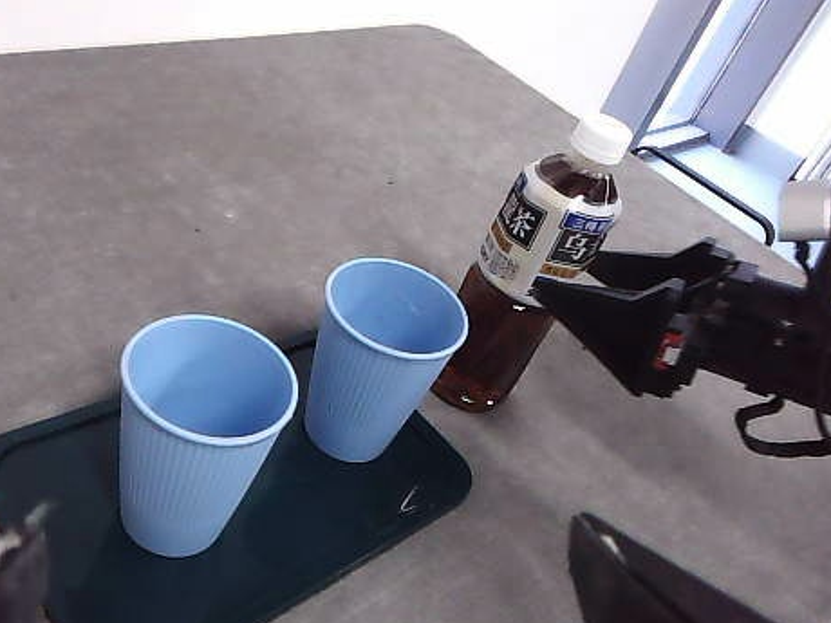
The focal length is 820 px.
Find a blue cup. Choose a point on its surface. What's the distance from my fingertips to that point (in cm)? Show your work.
Where the fingertips would meet: at (316, 543), depth ≈ 12.3 cm
Blue cup: at (210, 389), depth ≈ 43.0 cm
Ahead = object depth - fingertip depth = 43.0 - 12.3 = 30.7 cm
Right of the fingertips ≈ -5.3 cm
Down from the fingertips ≈ -0.7 cm
Straight-line distance = sqrt(ahead^2 + right^2 + down^2) = sqrt(30.7^2 + (-5.3)^2 + (-0.7)^2) = 31.2 cm
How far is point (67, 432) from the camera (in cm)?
47.1
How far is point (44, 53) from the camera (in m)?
0.787
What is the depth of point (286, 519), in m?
0.467
